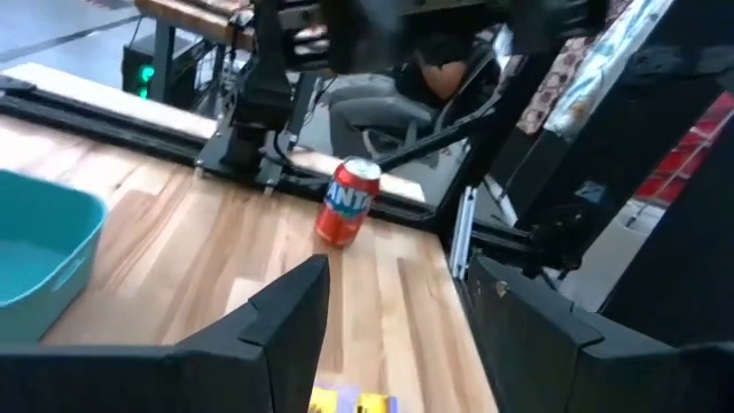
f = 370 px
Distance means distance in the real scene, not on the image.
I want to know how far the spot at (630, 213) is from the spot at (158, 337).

4.34 m

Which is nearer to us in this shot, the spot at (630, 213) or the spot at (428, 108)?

The spot at (428, 108)

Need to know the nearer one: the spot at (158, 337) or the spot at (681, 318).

The spot at (158, 337)

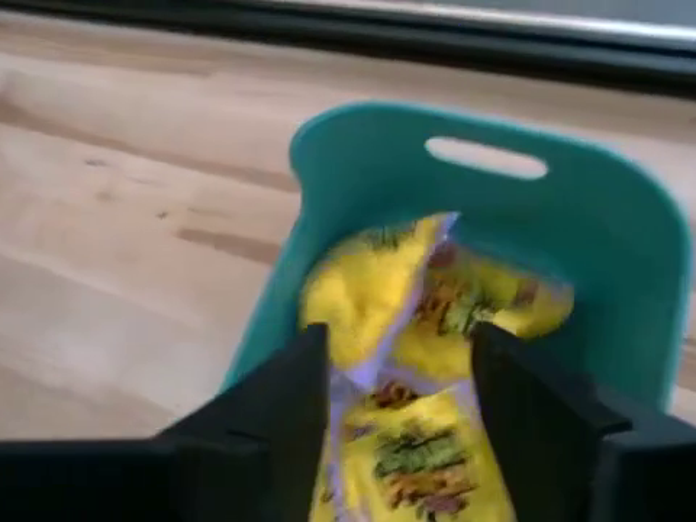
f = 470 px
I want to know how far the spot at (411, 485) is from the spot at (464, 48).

0.23 m

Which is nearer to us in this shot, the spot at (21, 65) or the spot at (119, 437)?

The spot at (119, 437)

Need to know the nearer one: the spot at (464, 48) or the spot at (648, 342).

The spot at (648, 342)

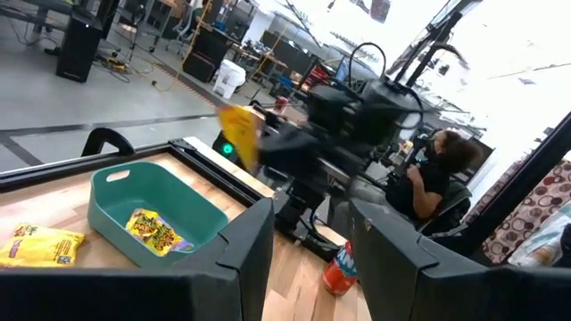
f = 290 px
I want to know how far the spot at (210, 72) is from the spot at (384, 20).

3.19 m

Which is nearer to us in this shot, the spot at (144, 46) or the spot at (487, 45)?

The spot at (487, 45)

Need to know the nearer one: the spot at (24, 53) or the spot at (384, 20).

The spot at (24, 53)

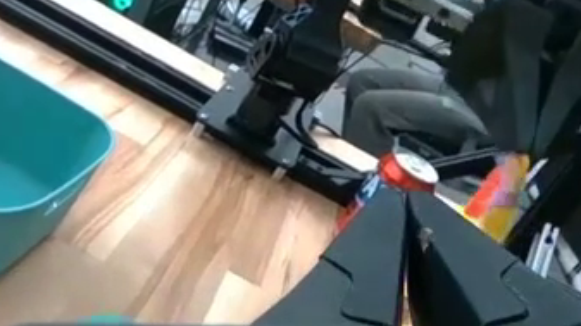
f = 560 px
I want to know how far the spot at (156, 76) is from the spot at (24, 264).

0.35 m

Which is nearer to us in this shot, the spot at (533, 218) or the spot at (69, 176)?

The spot at (69, 176)

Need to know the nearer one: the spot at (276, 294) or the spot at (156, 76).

The spot at (276, 294)

